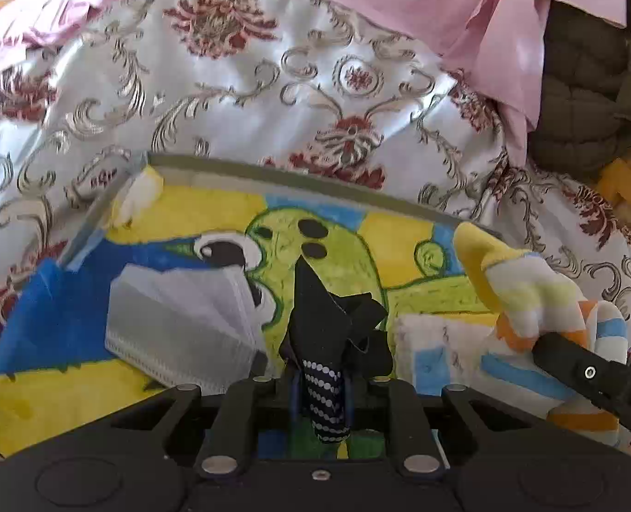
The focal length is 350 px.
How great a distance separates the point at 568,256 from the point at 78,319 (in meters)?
0.485

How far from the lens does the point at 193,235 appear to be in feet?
0.800

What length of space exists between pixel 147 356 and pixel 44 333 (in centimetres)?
5.8

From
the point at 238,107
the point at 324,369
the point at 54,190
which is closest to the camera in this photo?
the point at 324,369

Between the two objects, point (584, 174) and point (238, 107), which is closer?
point (238, 107)

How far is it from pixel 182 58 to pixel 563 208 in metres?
0.530

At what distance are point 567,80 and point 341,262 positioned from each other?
0.558 metres

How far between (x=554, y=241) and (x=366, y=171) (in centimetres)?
26.4

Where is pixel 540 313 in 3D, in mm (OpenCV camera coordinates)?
(104, 24, 133)

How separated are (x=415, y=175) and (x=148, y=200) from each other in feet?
0.877

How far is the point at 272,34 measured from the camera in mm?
364

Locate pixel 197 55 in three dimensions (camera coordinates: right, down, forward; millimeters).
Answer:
(-130, -223, 319)

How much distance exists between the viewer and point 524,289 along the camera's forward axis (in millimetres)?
135

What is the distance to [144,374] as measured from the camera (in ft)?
0.527

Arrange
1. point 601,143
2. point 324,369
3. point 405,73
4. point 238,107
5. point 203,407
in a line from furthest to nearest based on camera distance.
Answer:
point 601,143 > point 405,73 > point 238,107 > point 324,369 > point 203,407

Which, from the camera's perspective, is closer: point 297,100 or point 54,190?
point 54,190

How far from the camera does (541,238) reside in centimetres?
37.9

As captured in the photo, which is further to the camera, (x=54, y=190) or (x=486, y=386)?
(x=54, y=190)

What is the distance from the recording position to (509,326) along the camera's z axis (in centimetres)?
14.5

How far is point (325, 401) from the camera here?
11.3cm

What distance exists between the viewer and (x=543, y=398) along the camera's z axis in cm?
12.7

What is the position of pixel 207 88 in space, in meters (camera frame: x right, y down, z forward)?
(-0.109, -0.171, 0.308)

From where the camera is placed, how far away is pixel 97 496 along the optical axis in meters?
0.040
